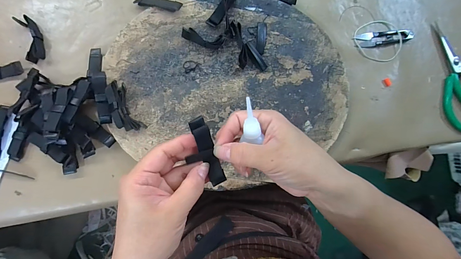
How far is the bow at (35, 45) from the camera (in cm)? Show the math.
Edges: (23, 14), (38, 60)
Physical span ≈ 6.6 cm
Apparent span = √((38 − 23)² + (60 − 14)²) = 48 px
Focal length ≈ 240 px
Depth = focal length × physical span ÷ apparent span = 240 × 6.6 ÷ 48 = 33.0 cm
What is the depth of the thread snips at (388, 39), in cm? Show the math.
Edges: (356, 40), (414, 35)
Physical span ≈ 9.5 cm
Apparent span = √((414 − 356)² + (40 − 35)²) = 58 px
Depth = focal length × physical span ÷ apparent span = 240 × 9.5 ÷ 58 = 39.3 cm
